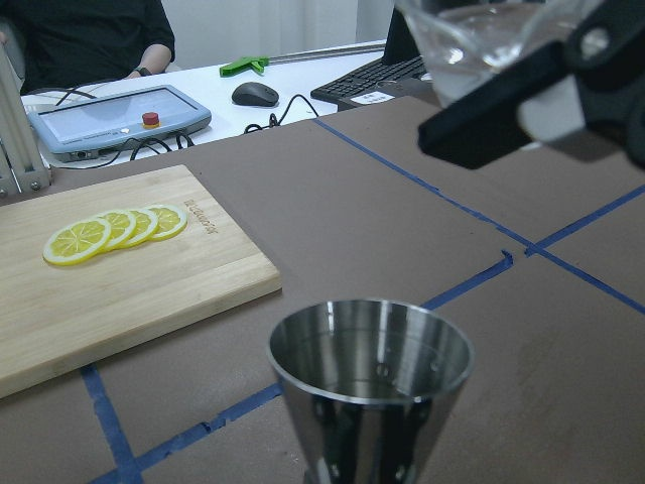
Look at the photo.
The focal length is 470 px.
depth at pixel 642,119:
0.08 m
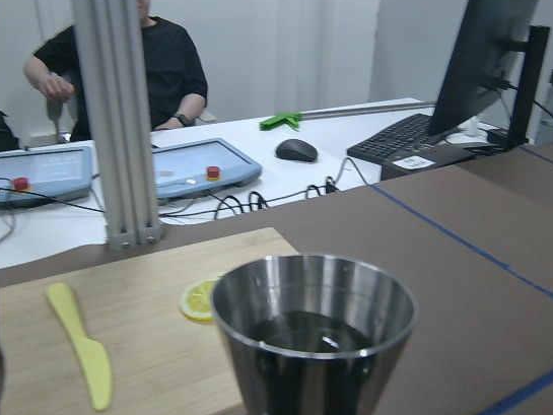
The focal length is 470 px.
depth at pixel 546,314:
0.53 m
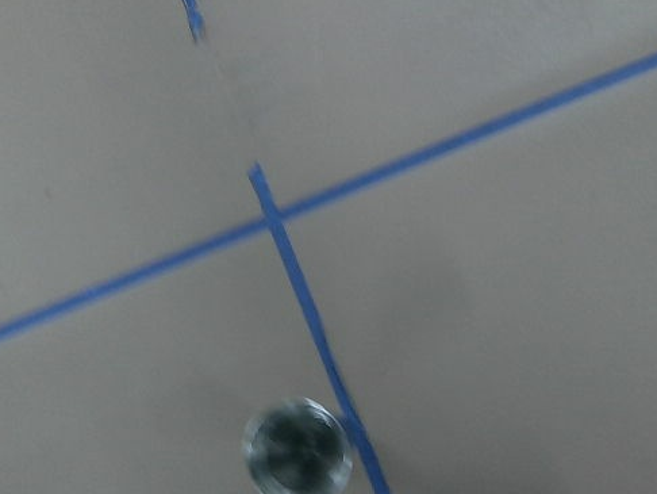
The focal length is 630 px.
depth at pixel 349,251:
0.42 m
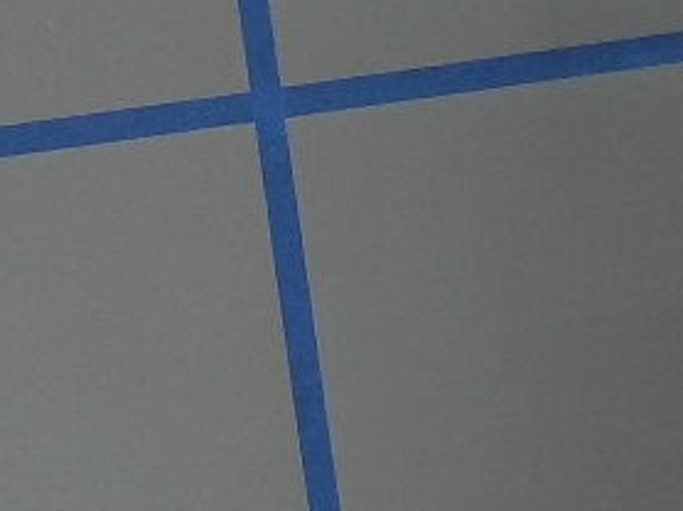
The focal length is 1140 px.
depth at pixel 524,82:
0.37 m
